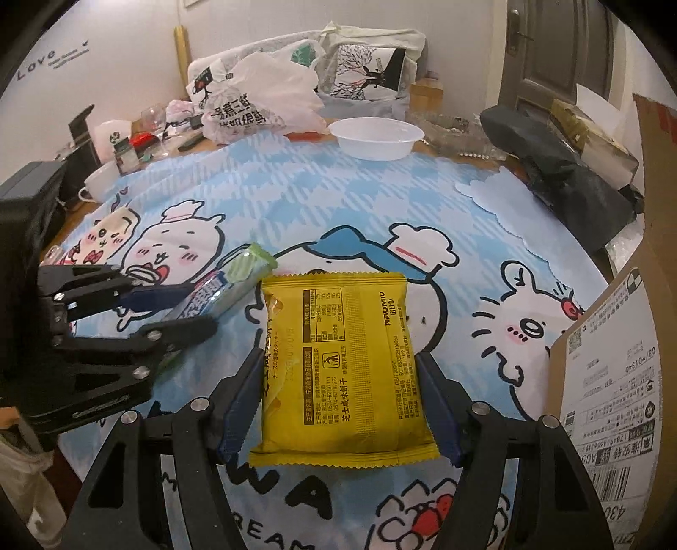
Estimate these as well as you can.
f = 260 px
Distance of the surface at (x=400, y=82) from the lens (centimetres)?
Approximately 104.0 centimetres.
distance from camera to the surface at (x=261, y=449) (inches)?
Depth: 3.4 inches.
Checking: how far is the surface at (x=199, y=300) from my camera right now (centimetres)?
16.5 centimetres from the camera.
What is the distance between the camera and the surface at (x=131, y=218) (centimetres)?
Close to 27.3 centimetres.
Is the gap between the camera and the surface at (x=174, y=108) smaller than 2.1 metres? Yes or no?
yes
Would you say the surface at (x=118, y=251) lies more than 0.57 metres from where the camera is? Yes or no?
no
